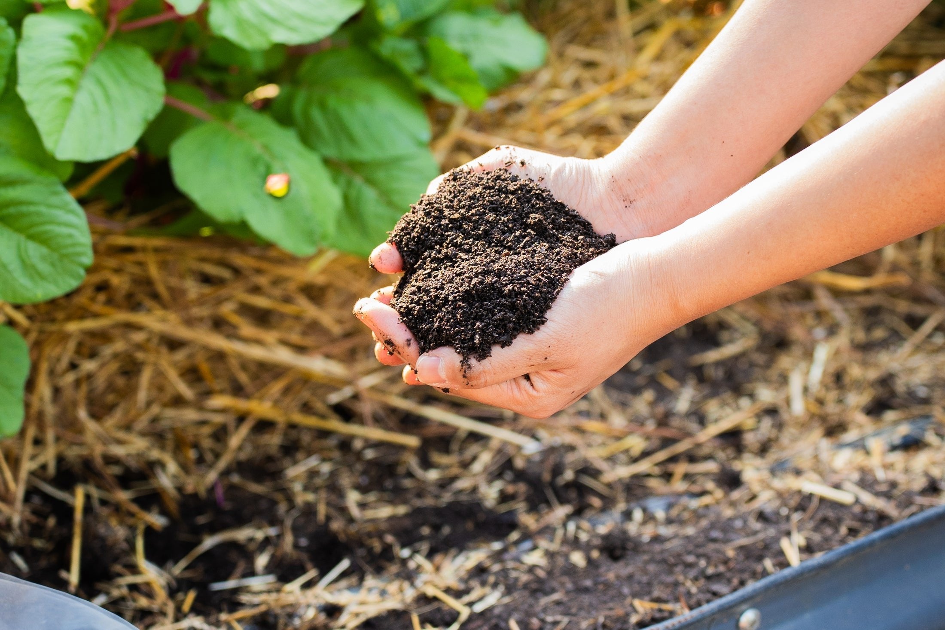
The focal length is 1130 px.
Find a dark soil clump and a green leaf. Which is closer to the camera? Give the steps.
Dark soil clump: at (487, 260), depth ~ 54.9 cm
Green leaf: at (251, 174), depth ~ 67.5 cm
Comparison: 54.9 < 67.5
Closer to the camera: dark soil clump
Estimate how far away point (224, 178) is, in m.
0.670
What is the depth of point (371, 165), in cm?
74.9
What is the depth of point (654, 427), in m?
0.772
